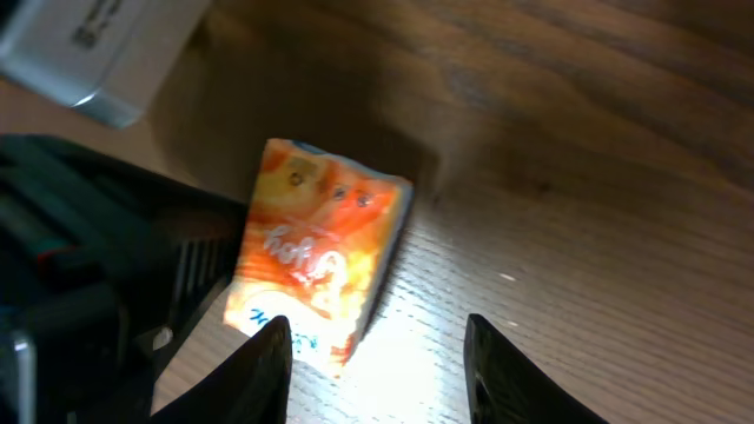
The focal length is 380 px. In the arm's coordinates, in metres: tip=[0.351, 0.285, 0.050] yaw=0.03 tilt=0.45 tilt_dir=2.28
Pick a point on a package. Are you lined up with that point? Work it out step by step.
Package: pixel (328, 210)
Going straight down, the gripper lands at: (418, 286)
Gap right in the image ≈ -0.025 m
Gap up in the image ≈ 0.032 m
Image right, in the arm's axes = (cos(yaw), sin(yaw)) = (cos(0.03), sin(0.03)) = (1.000, 0.030)
Image up, in the arm's axes = (-sin(yaw), cos(yaw)) = (-0.030, 1.000)
Move = gap right · image right + gap up · image up = -0.025 · (1.000, 0.030) + 0.032 · (-0.030, 1.000) = (-0.026, 0.031) m
Target = tip + move = (0.351, 0.285) + (-0.026, 0.031) = (0.325, 0.316) m
Length of the move = √((-0.026)² + 0.031²) = 0.040 m
Lined up (within 0.02 m)? 0.040 ≥ 0.02, so no
